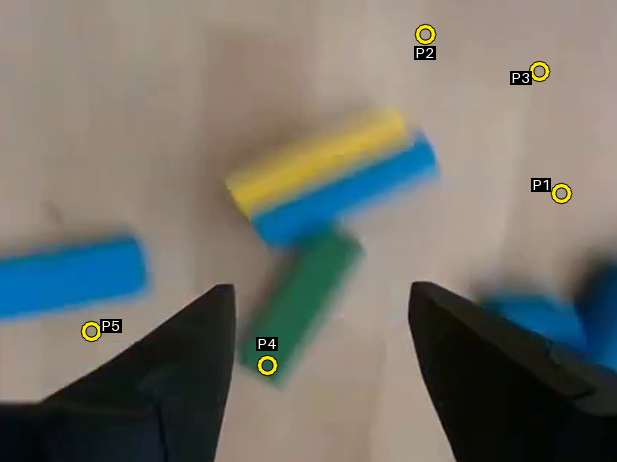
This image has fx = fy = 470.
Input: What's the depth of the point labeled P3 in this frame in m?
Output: The point labeled P3 sits about 0.207 m away.
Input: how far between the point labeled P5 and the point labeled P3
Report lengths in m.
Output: 0.233 m
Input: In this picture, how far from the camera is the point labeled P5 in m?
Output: 0.219 m or so.
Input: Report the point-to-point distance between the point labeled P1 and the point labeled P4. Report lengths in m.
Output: Close to 0.151 m.
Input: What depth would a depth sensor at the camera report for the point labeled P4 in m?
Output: The camera is 0.210 m from the point labeled P4.
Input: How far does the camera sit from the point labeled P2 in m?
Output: Close to 0.201 m.
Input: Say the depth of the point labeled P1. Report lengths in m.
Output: Looks like 0.217 m.
